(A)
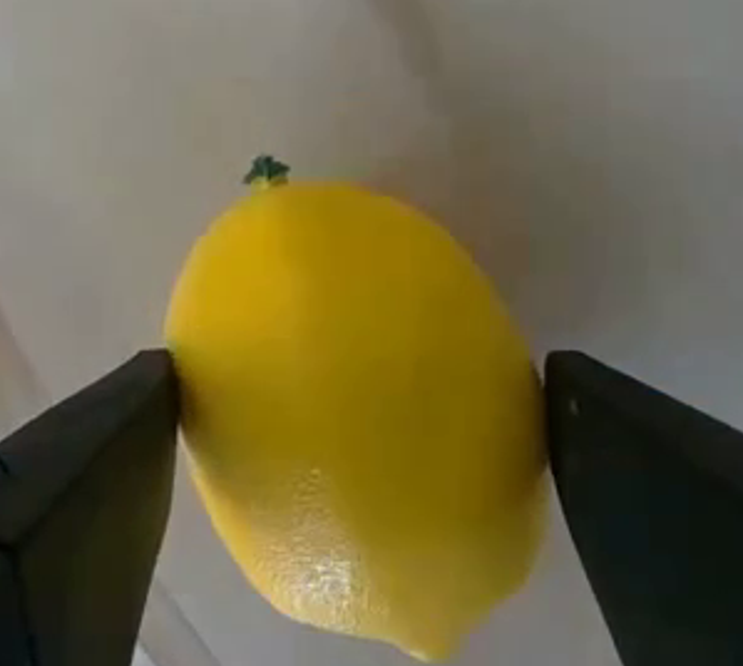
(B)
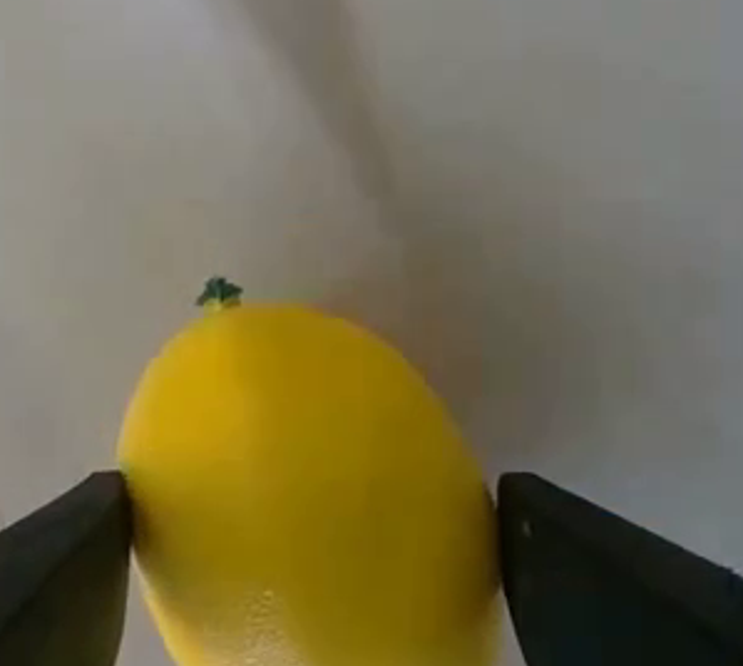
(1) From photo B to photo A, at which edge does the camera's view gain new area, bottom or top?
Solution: bottom
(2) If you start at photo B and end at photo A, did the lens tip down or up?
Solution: down
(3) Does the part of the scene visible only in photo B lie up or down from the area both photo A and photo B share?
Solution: up
